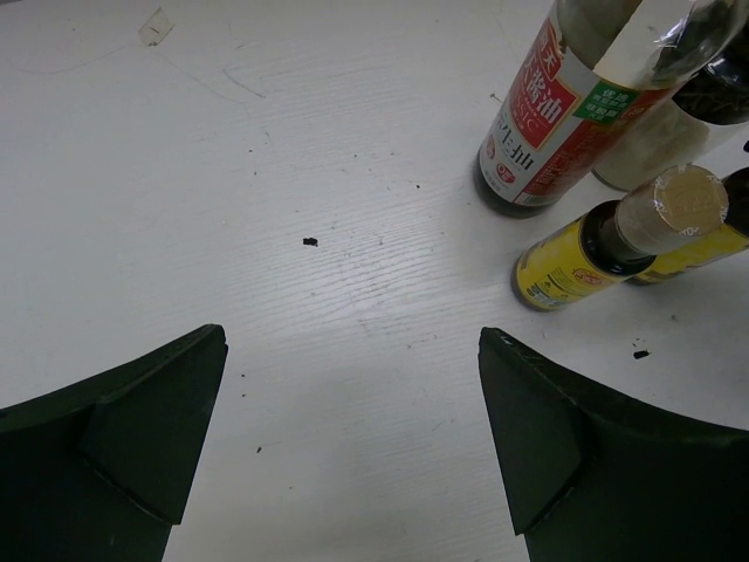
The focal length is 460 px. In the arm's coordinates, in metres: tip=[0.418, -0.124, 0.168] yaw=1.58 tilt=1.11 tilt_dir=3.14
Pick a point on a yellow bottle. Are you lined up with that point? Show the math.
Yellow bottle: at (614, 240)
Going straight down, the gripper lands at: (353, 364)
Error right in the image ≈ 0.113 m
Error up in the image ≈ 0.046 m
Image right, in the arm's axes = (cos(yaw), sin(yaw)) = (cos(1.58), sin(1.58)) = (-0.009, 1.000)
Image up, in the arm's axes = (-sin(yaw), cos(yaw)) = (-1.000, -0.009)
Move = error right × image right + error up × image up = 0.113 × (-0.009, 1.000) + 0.046 × (-1.000, -0.009) = (-0.047, 0.113) m
Target = tip + move = (0.418, -0.124) + (-0.047, 0.113) = (0.371, -0.011) m
Length of the move = √((-0.047)² + 0.113²) = 0.122 m
Lined up (within 0.02 m)? 0.122 ≥ 0.02, so no
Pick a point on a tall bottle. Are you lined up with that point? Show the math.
Tall bottle: at (606, 59)
Going straight down, the gripper lands at: (353, 364)
Error right in the image ≈ 0.096 m
Error up in the image ≈ 0.103 m
Image right, in the arm's axes = (cos(yaw), sin(yaw)) = (cos(1.58), sin(1.58)) = (-0.009, 1.000)
Image up, in the arm's axes = (-sin(yaw), cos(yaw)) = (-1.000, -0.009)
Move = error right × image right + error up × image up = 0.096 × (-0.009, 1.000) + 0.103 × (-1.000, -0.009) = (-0.104, 0.095) m
Target = tip + move = (0.418, -0.124) + (-0.104, 0.095) = (0.314, -0.029) m
Length of the move = √((-0.104)² + 0.095²) = 0.141 m
Lined up (within 0.02 m)? 0.141 ≥ 0.02, so no
